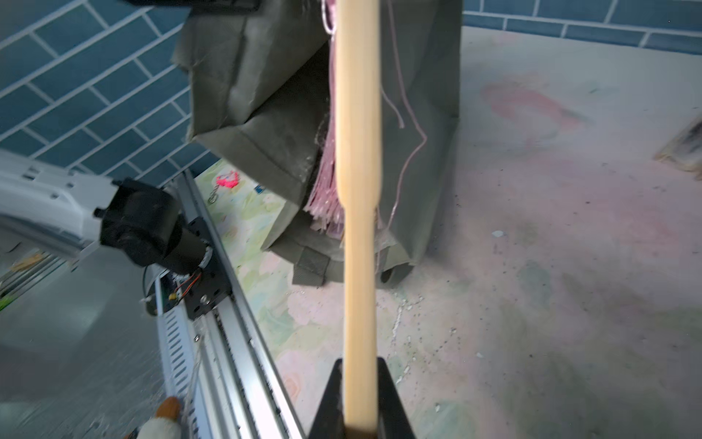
The distance separating the grey-green tote bag near (246,113) and the pale folding fan near (357,152) is roughly 20.1 centimetres.
The actual distance between pixel (617,374) and pixel (459,226) is close to 18.5 centimetres.
The distance from the camera to the grey-green tote bag near (246,113) is 22.0 centimetres.
The pale folding fan near (357,152) sits 6.2 centimetres from the camera.
The distance between the camera and pixel (579,36) comes out to 47.3 centimetres.
The photo places pixel (158,329) at a depth of 38.2 centimetres.
